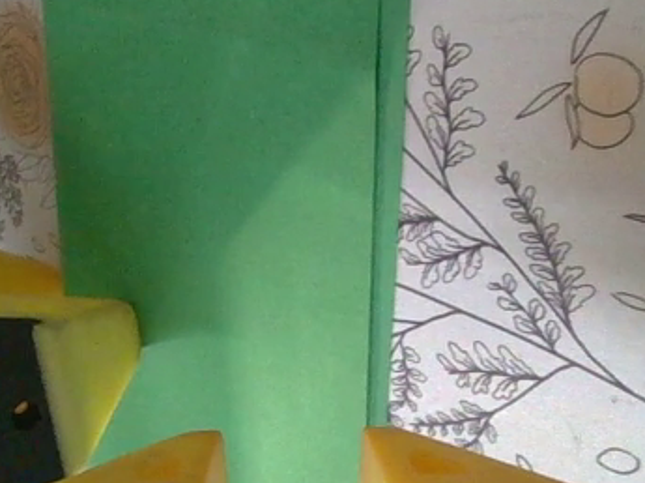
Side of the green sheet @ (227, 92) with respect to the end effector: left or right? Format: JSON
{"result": "left"}
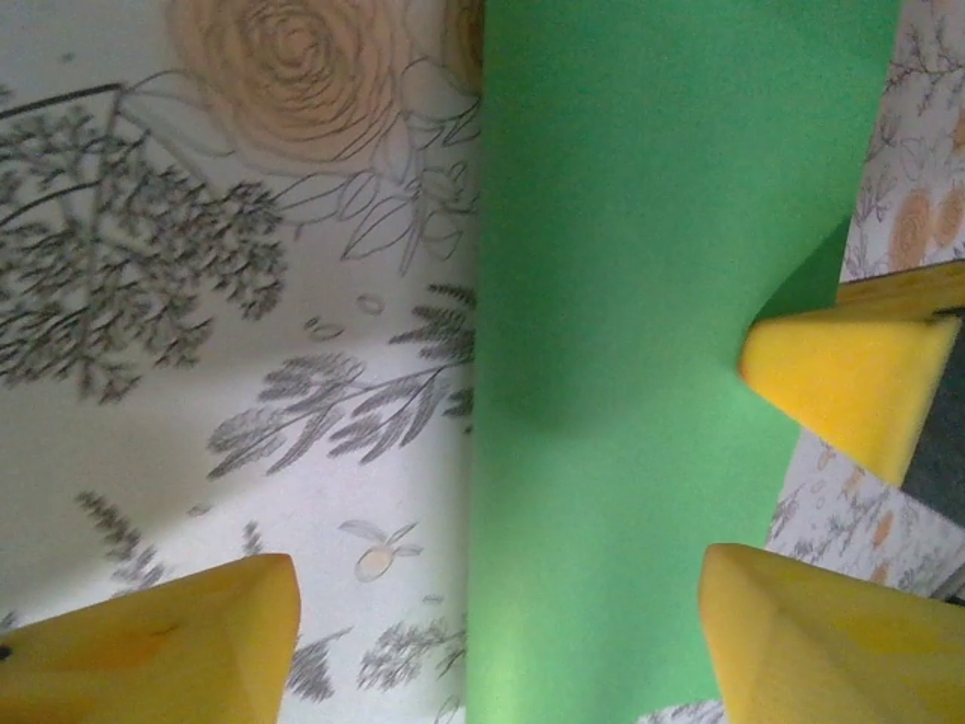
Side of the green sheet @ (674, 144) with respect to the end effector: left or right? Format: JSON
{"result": "right"}
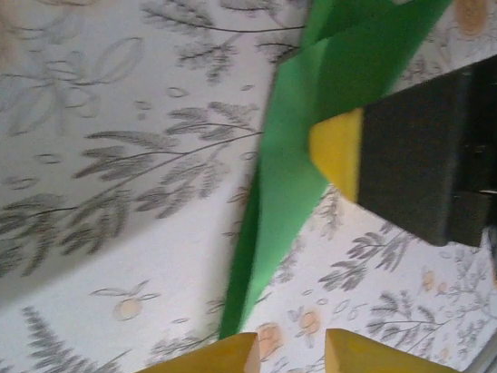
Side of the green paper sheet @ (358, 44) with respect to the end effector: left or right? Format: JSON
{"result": "right"}
